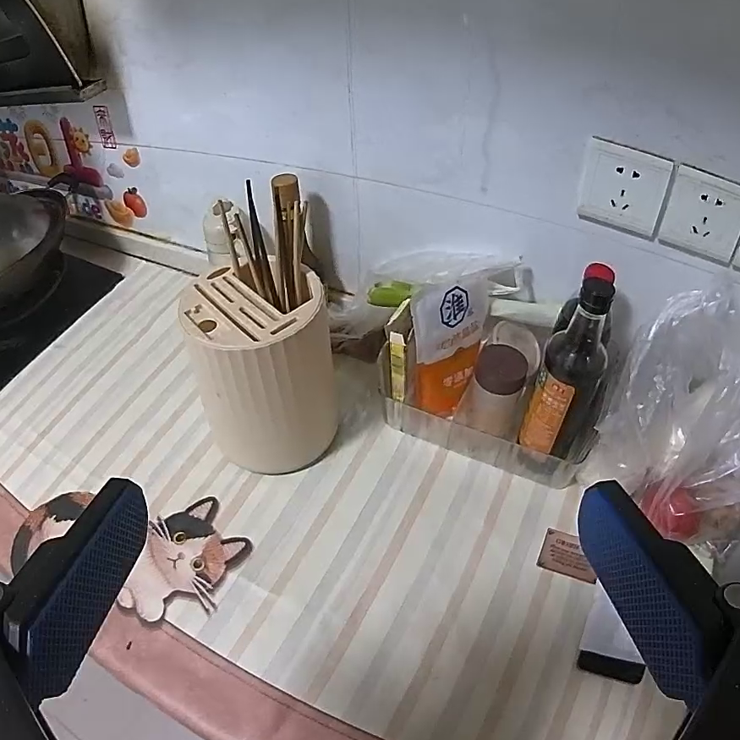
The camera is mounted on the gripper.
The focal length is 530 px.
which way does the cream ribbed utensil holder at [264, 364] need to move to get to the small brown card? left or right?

right

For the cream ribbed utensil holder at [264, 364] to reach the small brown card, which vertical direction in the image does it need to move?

down

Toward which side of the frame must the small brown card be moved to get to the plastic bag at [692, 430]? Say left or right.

right

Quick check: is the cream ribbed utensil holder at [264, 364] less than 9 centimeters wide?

nope

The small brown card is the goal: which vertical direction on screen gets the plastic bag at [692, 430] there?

down

